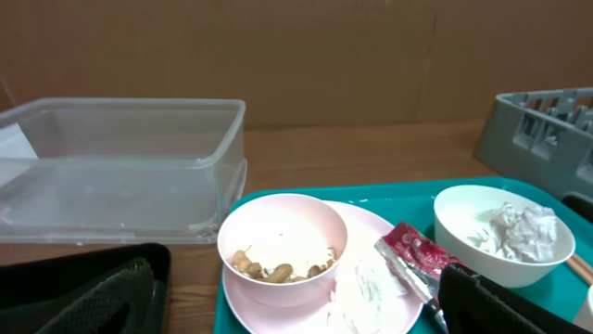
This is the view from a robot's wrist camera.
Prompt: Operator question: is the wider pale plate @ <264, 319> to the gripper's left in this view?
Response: Yes

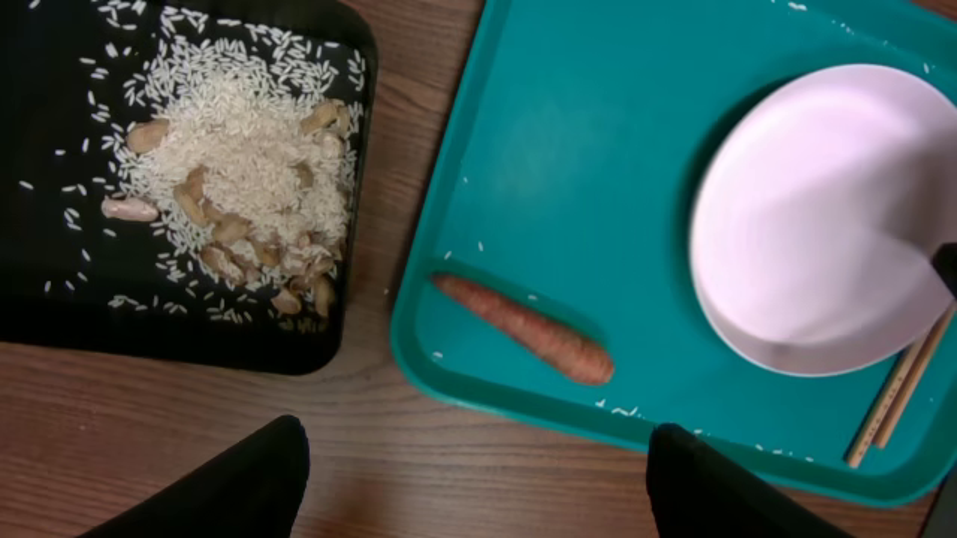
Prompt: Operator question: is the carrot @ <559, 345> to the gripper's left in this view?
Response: No

